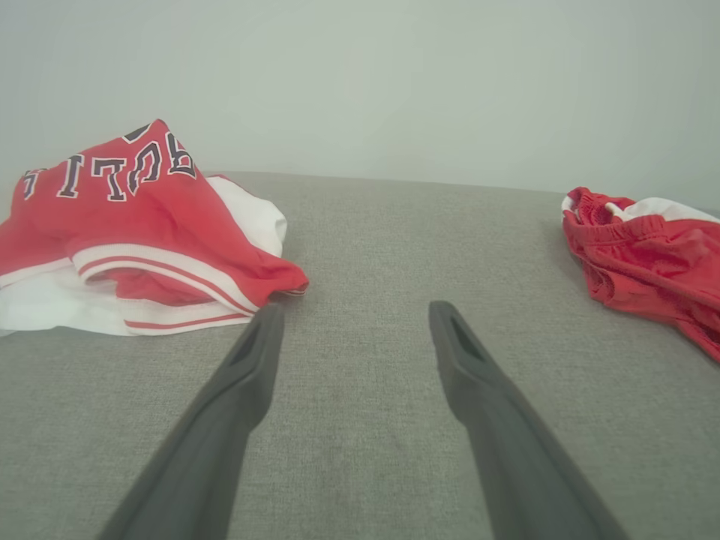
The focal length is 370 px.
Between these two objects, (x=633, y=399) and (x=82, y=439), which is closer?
(x=82, y=439)

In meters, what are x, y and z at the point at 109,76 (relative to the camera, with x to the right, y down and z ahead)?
(-0.379, -0.293, 0.556)

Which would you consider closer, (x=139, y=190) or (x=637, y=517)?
(x=637, y=517)

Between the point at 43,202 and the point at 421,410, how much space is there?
0.287 meters

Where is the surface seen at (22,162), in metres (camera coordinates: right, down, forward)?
(-0.595, -0.191, 0.636)

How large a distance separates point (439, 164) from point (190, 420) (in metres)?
0.654

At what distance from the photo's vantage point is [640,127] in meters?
0.629

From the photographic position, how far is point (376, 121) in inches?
24.18

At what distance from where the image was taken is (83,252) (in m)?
0.225

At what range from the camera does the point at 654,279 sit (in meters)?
0.255

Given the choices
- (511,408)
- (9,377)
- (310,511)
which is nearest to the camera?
(511,408)

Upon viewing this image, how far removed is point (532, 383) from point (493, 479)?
18.4cm

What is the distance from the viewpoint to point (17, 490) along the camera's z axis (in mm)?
158

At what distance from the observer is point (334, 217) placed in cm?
36.3

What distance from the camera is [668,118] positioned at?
2.038ft

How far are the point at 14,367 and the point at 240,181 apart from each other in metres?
0.274

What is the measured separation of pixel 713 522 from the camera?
6.71 inches

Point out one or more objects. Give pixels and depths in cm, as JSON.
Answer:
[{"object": "garment", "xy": [670, 262], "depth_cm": 26.1}, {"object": "jersey", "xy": [130, 217], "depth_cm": 25.4}]
